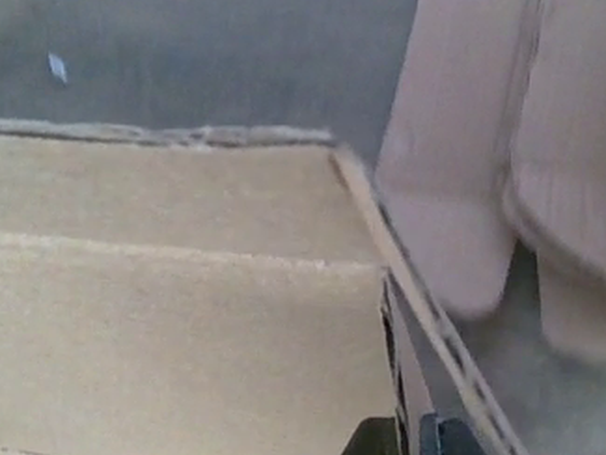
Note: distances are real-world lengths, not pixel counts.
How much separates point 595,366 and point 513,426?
34 millimetres

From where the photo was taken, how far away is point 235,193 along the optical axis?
0.381 feet

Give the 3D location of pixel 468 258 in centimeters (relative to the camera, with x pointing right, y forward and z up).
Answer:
(5.8, 24.9, -1.1)

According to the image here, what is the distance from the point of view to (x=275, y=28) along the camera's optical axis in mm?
331

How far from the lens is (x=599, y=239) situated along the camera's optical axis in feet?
0.722

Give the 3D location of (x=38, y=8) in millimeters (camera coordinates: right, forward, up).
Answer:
(-134, 387, 113)

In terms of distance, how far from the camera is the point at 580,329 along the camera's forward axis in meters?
0.231

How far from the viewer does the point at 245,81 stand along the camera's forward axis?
32.7 cm

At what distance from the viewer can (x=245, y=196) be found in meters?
0.116

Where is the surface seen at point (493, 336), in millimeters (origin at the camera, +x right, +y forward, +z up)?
(67, 252, -38)

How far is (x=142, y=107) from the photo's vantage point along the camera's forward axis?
34.1cm

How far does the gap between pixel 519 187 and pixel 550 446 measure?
0.285ft

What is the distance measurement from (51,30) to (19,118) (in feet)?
0.162

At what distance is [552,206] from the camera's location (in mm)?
233

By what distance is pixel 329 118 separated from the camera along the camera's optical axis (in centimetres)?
30.6
